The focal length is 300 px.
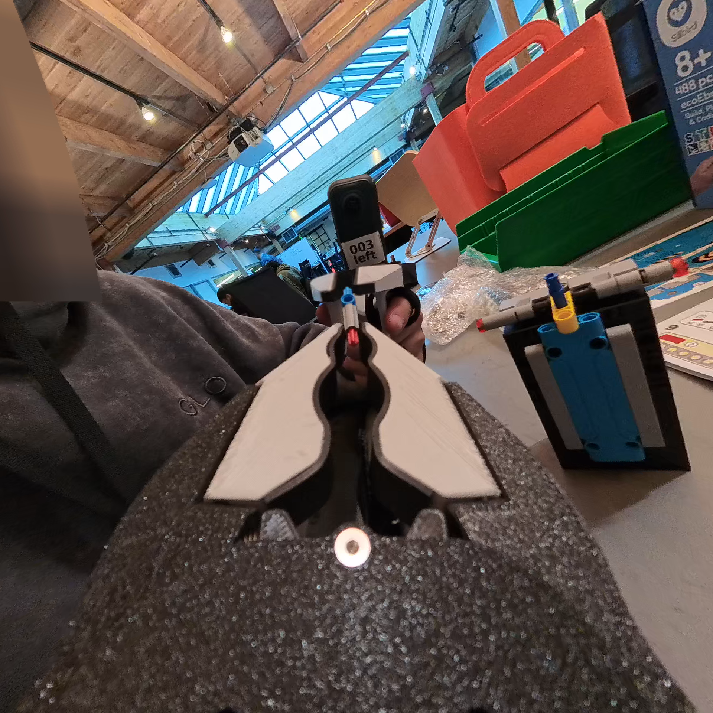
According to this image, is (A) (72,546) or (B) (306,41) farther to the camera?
(B) (306,41)

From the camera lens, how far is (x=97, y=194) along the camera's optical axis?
4317 millimetres

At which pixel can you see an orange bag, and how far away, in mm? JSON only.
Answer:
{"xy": [521, 127], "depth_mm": 530}

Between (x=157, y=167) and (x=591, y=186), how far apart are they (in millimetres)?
5799

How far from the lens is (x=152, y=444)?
26.2 cm

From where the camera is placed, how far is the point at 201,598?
46 millimetres

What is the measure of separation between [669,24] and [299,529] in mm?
558

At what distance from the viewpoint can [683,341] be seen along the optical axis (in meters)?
0.215

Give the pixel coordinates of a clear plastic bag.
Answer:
[459, 305]

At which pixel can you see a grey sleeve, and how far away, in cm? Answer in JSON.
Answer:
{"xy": [350, 315], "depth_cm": 14.1}

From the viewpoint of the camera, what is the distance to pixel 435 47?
4.979 meters

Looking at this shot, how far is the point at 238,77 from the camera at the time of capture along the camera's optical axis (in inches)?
158.20

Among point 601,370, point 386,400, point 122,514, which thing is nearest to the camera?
point 386,400

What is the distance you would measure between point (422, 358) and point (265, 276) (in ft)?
4.552

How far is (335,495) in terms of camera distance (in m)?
0.254

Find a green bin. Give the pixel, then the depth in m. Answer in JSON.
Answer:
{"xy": [571, 220], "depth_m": 0.394}

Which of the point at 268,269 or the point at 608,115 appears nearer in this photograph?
the point at 608,115

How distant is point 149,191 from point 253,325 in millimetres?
5820

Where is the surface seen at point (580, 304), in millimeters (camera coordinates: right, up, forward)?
(105, 24, 140)

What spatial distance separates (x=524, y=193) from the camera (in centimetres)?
55.8

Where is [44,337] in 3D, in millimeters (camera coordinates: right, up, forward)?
(-255, 16, 244)
